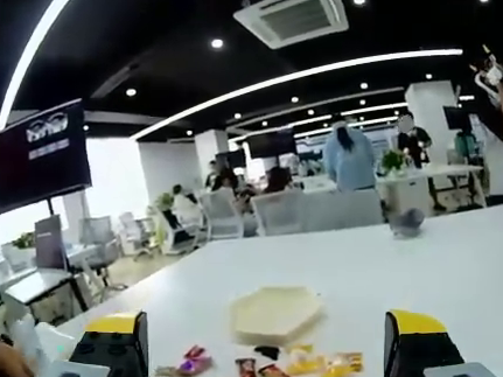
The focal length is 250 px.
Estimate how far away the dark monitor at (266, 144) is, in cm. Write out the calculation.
True size: about 59.9 cm
Endpoints: (249, 148), (295, 140)
Apparent size = sqrt((295 - 249)^2 + (148 - 140)^2) = 47 px
Depth = focal length * true size / apparent size = 250 * 59.9 / 47 = 318.6 cm
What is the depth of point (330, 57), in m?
3.583
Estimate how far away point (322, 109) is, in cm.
544.6
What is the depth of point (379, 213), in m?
1.190
